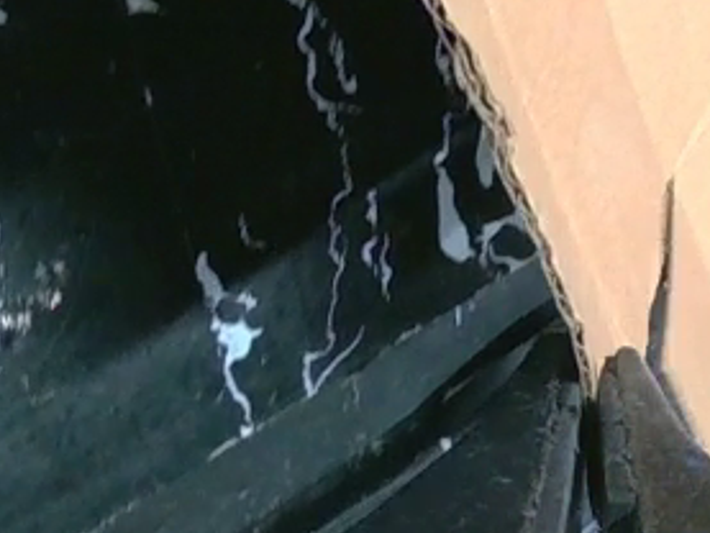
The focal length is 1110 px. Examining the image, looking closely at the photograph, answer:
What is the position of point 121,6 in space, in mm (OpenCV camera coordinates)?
(-41, -48, 214)

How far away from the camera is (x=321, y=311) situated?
262 mm

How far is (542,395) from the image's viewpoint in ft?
0.383

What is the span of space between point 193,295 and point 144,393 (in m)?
0.022

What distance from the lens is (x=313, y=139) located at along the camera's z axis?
24.8 centimetres

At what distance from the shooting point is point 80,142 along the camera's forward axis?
0.712 feet

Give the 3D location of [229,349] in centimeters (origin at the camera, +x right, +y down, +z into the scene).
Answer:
(-2.5, 1.8, 24.9)

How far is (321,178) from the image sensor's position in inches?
9.94

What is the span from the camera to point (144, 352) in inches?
9.31

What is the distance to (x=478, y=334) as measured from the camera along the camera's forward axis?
11.88 inches

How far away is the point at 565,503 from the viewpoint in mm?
97

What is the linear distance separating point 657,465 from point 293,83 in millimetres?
162

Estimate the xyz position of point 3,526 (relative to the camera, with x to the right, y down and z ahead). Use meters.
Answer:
(-0.064, 0.049, 0.228)

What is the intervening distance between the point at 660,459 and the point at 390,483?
205 mm

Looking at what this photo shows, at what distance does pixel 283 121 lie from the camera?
0.794 feet

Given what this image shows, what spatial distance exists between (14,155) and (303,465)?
0.341ft
